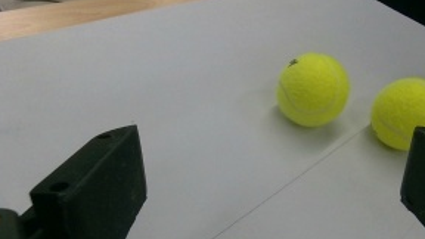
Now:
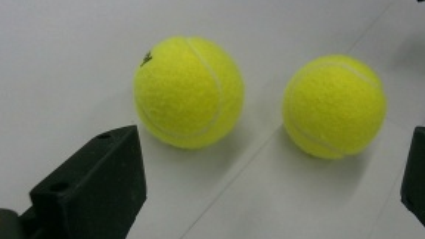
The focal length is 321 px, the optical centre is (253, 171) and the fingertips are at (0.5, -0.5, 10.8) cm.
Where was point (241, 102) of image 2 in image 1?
[346, 99]
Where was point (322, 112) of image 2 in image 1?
[403, 110]
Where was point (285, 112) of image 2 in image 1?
[374, 112]
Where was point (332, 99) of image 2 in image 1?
[411, 102]
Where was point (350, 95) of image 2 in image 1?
[424, 100]
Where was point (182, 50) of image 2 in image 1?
[318, 59]
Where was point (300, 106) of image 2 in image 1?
[387, 105]
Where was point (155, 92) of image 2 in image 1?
[299, 81]
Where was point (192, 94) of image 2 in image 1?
[321, 84]
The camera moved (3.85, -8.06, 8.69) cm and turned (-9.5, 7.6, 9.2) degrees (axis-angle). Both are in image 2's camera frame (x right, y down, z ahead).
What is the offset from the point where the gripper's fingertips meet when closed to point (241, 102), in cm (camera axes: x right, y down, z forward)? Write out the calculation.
Match in image 1: (346, 99)
Lens distortion: small
Corrected for the turn = (346, 99) rotated by (9.5, -7.6, -9.2) degrees = (288, 32)
Disparity in y = 32 − 102 = -70 px
Pixels from centre = 32 − 171 = -139 px
Depth = (focal length × move down − pixels from centre × move ahead) / disparity = (321 × (-8.06) − (-139) × 8.69) / (-70) = (-2587.26 − (-1207.91)) / (-70) = -1379.35 / (-70) = 19.7 cm
Right of the camera = (x − centre x) × depth / focal length = (241 − 253) × 19.7 / 321 = -0.7 cm
Down from the camera = (y − centre y) × depth / focal length = (102 − 171) × 19.7 / 321 = -4.2 cm
Offset = (right, down, depth) − fingertips = (-0.7, -4.2, 19.7) − (0.5, -0.5, 10.8) = (-1.2, -3.7, 8.9) cm
Between the fingers? no
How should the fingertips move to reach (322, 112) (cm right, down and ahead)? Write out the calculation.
Match in image 1: (403, 110)
Lens distortion: small
Corrected for the turn = (403, 110) rotated by (9.5, -7.6, -9.2) degrees = (344, 37)
Disparity in y = 37 − 112 = -75 px
Pixels from centre = 37 − 171 = -134 px
Depth = (focal length × move down − pixels from centre × move ahead) / disparity = (321 × (-8.06) − (-134) × 8.69) / (-75) = (-2587.26 − (-1164.46)) / (-75) = -1422.8 / (-75) = 19.0 cm
Right of the camera = (x − centre x) × depth / focal length = (322 − 253) × 19.0 / 321 = 4.1 cm
Down from the camera = (y − centre y) × depth / focal length = (112 − 171) × 19.0 / 321 = -3.5 cm
Offset = (right, down, depth) − fingertips = (4.1, -3.5, 19.0) − (0.5, -0.5, 10.8) = (3.6, -3.0, 8.2) cm
Between the fingers? no
